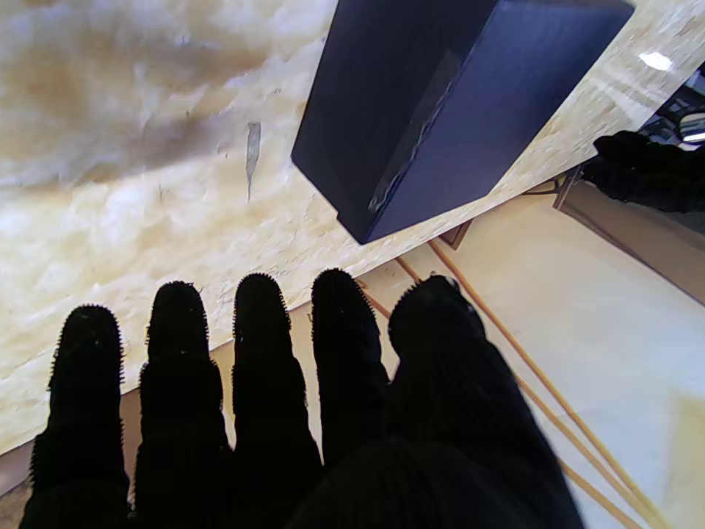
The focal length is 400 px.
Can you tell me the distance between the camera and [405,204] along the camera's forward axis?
0.227 meters

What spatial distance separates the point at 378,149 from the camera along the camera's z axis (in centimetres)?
20.4

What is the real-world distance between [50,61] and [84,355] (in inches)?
4.52

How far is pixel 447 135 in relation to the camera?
0.196 meters

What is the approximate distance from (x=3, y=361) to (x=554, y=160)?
0.716m

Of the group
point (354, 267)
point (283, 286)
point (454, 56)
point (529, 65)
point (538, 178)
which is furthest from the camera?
point (538, 178)

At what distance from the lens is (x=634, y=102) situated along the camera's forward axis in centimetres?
68.4

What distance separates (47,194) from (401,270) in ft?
1.539

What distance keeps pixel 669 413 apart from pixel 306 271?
0.430m

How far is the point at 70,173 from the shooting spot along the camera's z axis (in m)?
0.169

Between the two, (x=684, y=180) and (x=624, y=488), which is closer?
(x=684, y=180)

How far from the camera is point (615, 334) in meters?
0.554

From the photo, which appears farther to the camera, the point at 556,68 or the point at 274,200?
the point at 274,200

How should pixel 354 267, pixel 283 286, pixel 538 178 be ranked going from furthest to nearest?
pixel 538 178 → pixel 354 267 → pixel 283 286

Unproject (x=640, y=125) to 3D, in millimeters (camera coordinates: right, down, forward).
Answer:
(541, -265, 838)

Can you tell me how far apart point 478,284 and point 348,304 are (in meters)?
0.507

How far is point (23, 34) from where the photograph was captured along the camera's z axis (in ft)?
0.397

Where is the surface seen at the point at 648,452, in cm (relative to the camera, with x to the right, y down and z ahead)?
(30.7, 19.6, 46.3)

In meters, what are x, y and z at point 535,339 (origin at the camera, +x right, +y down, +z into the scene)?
(0.229, 0.095, 0.545)

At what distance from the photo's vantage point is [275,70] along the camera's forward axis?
20.0cm

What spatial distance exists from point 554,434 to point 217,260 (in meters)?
0.414

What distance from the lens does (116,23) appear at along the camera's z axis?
138mm

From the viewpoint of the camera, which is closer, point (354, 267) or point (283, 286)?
point (283, 286)
